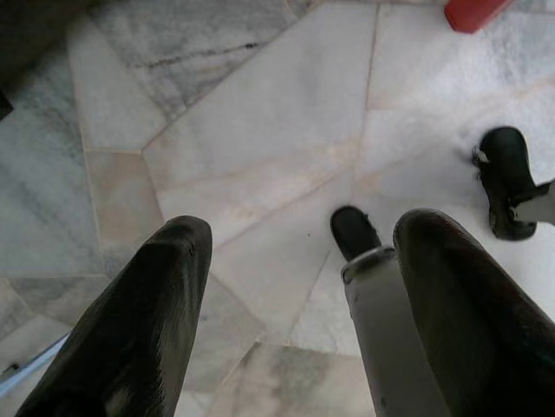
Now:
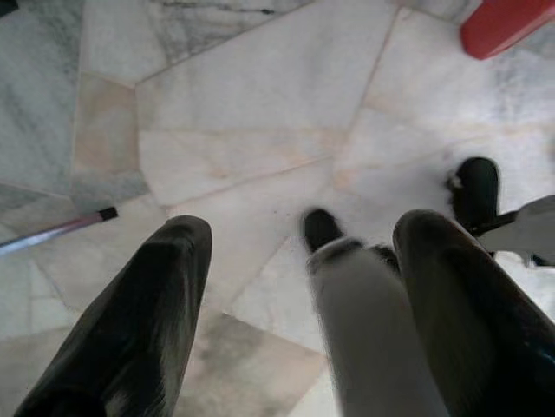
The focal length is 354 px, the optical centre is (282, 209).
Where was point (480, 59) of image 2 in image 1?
[472, 32]
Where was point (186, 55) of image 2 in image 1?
[183, 108]
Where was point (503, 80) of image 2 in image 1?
[500, 46]
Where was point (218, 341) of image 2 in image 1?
[287, 374]
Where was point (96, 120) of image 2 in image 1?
[113, 193]
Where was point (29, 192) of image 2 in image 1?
[66, 279]
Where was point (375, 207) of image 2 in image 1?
[406, 203]
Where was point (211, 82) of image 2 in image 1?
[214, 127]
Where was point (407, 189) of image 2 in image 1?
[434, 178]
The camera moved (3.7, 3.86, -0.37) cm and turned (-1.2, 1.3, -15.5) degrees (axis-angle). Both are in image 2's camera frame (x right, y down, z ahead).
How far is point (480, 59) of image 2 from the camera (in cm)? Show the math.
Same point in image 1: (472, 32)
Lens distortion: small
Without the rotation = (472, 32) rotated by (1.2, -1.3, 15.5) degrees = (504, 81)
Shift in x = 504 − 480 = 24 px
Pixels from centre = 504 − 282 = 222 px
Depth = (focal length × move right − pixels from centre × move ahead) / shift = (354 × 3.7 − 222 × (-0.37)) / 24 = (1309.8 − (-82.14)) / 24 = 1391.94 / 24 = 58.0 cm
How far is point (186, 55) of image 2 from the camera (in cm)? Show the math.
Same point in image 1: (183, 108)
Lens distortion: small
Without the rotation = (183, 108) rotated by (1.2, -1.3, 15.5) degrees = (206, 75)
Shift in x = 206 − 186 = 20 px
Pixels from centre = 206 − 282 = -76 px
Depth = (focal length × move right − pixels from centre × move ahead) / shift = (354 × 3.7 − (-76) × (-0.37)) / 20 = (1309.8 − 28.12) / 20 = 1281.68 / 20 = 64.1 cm
